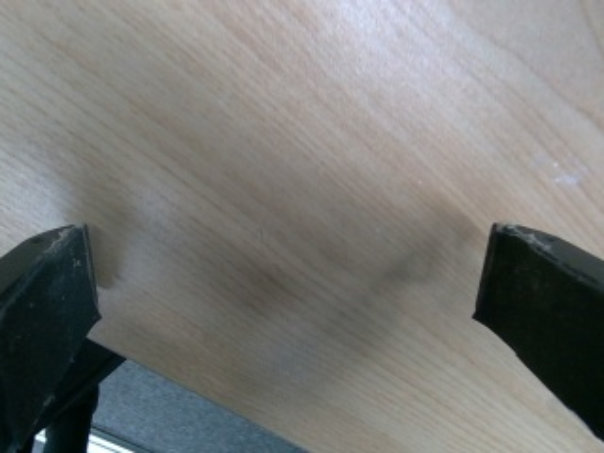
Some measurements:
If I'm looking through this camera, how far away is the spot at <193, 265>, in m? 0.101 m
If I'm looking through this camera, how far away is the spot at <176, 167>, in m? 0.090 m
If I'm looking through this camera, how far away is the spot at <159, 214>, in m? 0.094 m
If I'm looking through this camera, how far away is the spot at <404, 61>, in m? 0.090 m
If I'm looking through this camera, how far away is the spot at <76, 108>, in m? 0.082 m
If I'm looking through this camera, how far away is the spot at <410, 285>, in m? 0.114 m
